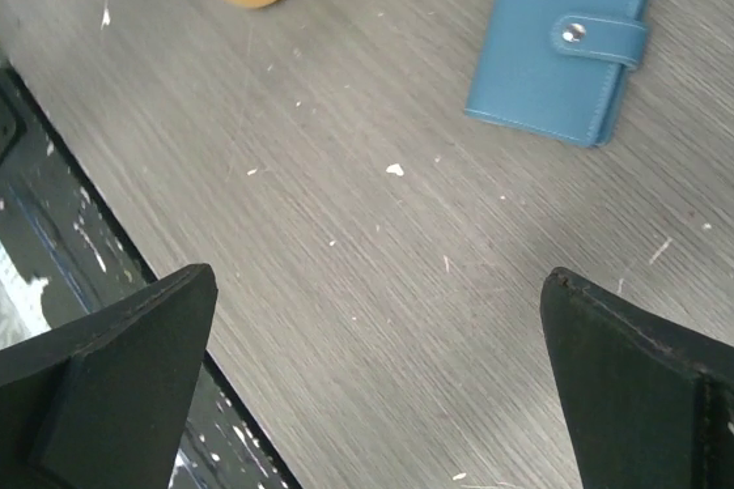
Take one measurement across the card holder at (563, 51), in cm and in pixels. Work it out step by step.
Physical size ≈ 7.9 cm
Edge pixels: (492, 12), (642, 53)
Size in the image = √((642 - 492)² + (53 - 12)²) = 156 px
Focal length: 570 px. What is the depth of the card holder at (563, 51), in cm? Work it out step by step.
Depth = focal length · physical size / size in the image = 570 · 7.9 / 156 = 28.9 cm
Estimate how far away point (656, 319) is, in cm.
10.3
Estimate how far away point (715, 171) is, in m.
0.28
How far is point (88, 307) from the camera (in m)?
0.45
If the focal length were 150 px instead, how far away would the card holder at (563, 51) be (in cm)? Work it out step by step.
Depth = focal length · physical size / size in the image = 150 · 7.9 / 156 = 7.6 cm
